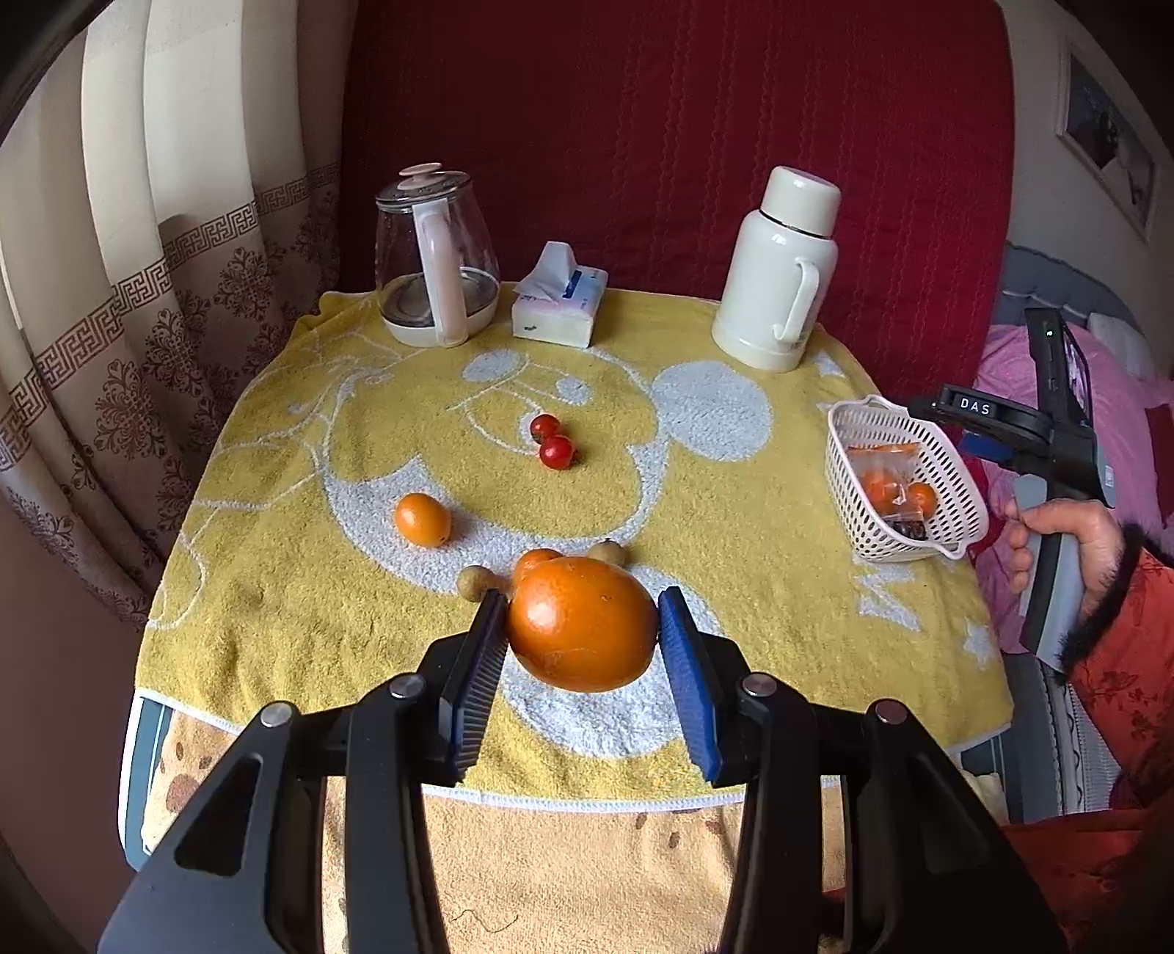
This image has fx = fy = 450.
**Which vertical direction in the frame gets the large orange near x=580, y=614 over to the pale handle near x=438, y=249? Return JSON.**
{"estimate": "up"}

**In this gripper camera view, is the large orange near x=580, y=614 too wide to fit between fingers that open to 2 centimeters? Return JSON.**
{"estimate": true}

**Tell me whether the deep red quilted cloth near x=625, y=130 is left or right of the pale handle in the image. Return JSON.**
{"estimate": "right"}

**Look at the pale handle: is the white basket near x=870, y=422 to its left or its right in the photo? Return JSON.**
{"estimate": "right"}

**The white basket near x=870, y=422 is fixed in place; which horizontal direction should the large orange near x=580, y=614 be shifted to reach it? Return JSON.**
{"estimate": "right"}

**Starting at the white basket near x=870, y=422 in the picture, would you move down or up to reach the deep red quilted cloth near x=625, y=130? Return JSON.**
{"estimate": "up"}

**Does sliding the large orange near x=580, y=614 across to the deep red quilted cloth near x=625, y=130 bring it closer to the camera or take it farther from the camera? Return JSON.**
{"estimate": "farther"}

**The deep red quilted cloth near x=625, y=130 stays put; to reach it, must the pale handle move farther from the camera or closer to it? Return JSON.**
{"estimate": "farther"}

